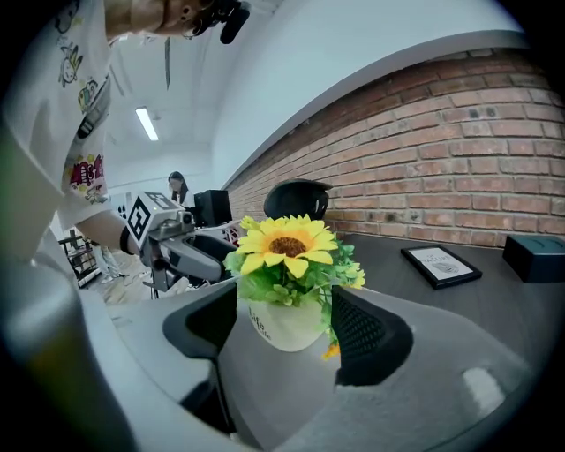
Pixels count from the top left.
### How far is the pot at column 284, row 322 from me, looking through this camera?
Its depth is about 12.4 centimetres.

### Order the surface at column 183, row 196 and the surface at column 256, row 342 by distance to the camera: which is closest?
Closer: the surface at column 256, row 342

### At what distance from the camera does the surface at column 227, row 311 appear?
Close to 7.3 centimetres.

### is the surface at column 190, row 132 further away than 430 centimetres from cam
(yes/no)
No.

